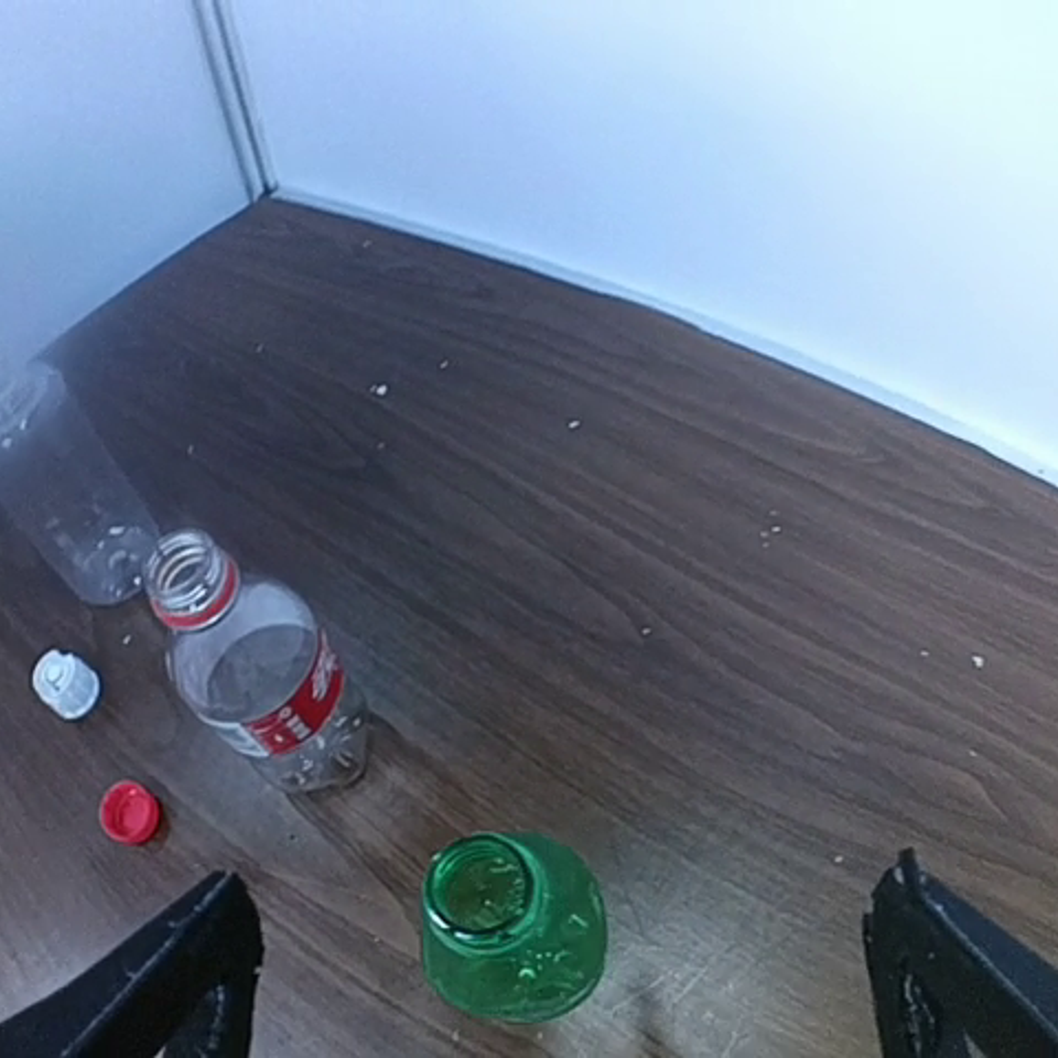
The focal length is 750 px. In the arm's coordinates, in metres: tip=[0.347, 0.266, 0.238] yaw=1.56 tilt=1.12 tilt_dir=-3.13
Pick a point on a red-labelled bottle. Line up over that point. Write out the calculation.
Red-labelled bottle: pixel (256, 684)
Spot straight below the gripper: (593, 1011)
Error right in the picture ≈ -0.113 m
Error up in the picture ≈ 0.099 m
Picture right, in the arm's axes = (cos(yaw), sin(yaw)) = (cos(1.56), sin(1.56)) = (0.011, 1.000)
Picture up, in the arm's axes = (-sin(yaw), cos(yaw)) = (-1.000, 0.011)
Move = error right · picture right + error up · picture up = -0.113 · (0.011, 1.000) + 0.099 · (-1.000, 0.011) = (-0.100, -0.112) m
Target = tip + move = (0.347, 0.266) + (-0.100, -0.112) = (0.247, 0.154) m
Distance to move = √((-0.100)² + (-0.112)²) = 0.150 m
Lined up before moving (within 0.02 m)? 0.150 ≥ 0.02, so no
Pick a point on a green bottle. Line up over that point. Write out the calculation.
Green bottle: pixel (512, 926)
Spot straight below the gripper: (593, 1011)
Error right in the picture ≈ -0.016 m
Error up in the picture ≈ 0.013 m
Picture right, in the arm's axes = (cos(yaw), sin(yaw)) = (cos(1.56), sin(1.56)) = (0.011, 1.000)
Picture up, in the arm's axes = (-sin(yaw), cos(yaw)) = (-1.000, 0.011)
Move = error right · picture right + error up · picture up = -0.016 · (0.011, 1.000) + 0.013 · (-1.000, 0.011) = (-0.013, -0.016) m
Target = tip + move = (0.347, 0.266) + (-0.013, -0.016) = (0.334, 0.250) m
Distance to move = √((-0.013)² + (-0.016)²) = 0.021 m
Lined up before moving (within 0.02 m)? 0.021 ≥ 0.02, so no
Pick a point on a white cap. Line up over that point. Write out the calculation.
White cap: pixel (62, 684)
Spot straight below the gripper: (593, 1011)
Error right in the picture ≈ -0.282 m
Error up in the picture ≈ 0.139 m
Picture right, in the arm's axes = (cos(yaw), sin(yaw)) = (cos(1.56), sin(1.56)) = (0.011, 1.000)
Picture up, in the arm's axes = (-sin(yaw), cos(yaw)) = (-1.000, 0.011)
Move = error right · picture right + error up · picture up = -0.282 · (0.011, 1.000) + 0.139 · (-1.000, 0.011) = (-0.142, -0.280) m
Target = tip + move = (0.347, 0.266) + (-0.142, -0.280) = (0.205, -0.014) m
Distance to move = √((-0.142)² + (-0.280)²) = 0.314 m
Lined up before moving (within 0.02 m)? 0.314 ≥ 0.02, so no
